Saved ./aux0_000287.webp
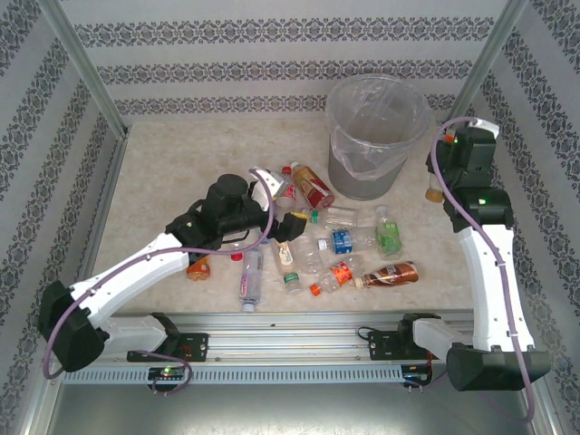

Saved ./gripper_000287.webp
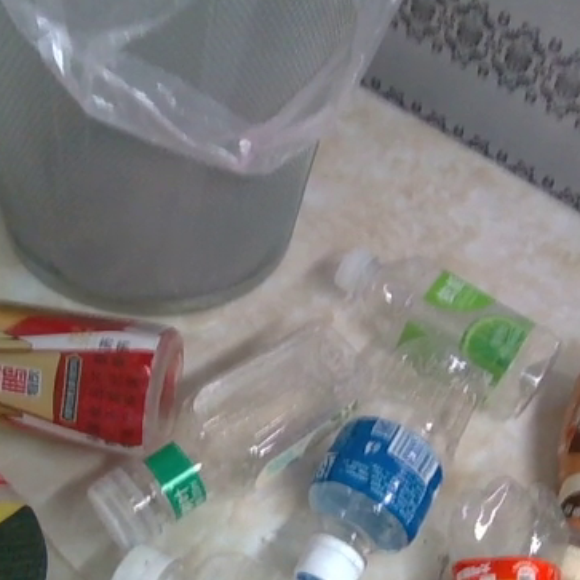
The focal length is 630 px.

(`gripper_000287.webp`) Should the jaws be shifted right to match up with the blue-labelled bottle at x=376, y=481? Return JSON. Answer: {"estimate": true}
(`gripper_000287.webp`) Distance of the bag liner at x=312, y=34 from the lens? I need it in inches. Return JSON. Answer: {"estimate_in": 11.0}
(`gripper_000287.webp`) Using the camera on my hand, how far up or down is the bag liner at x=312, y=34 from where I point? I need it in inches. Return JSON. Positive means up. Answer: {"up_in": 2.4}
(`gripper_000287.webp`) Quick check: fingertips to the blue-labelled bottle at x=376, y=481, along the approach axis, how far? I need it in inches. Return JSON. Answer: {"estimate_in": 7.1}
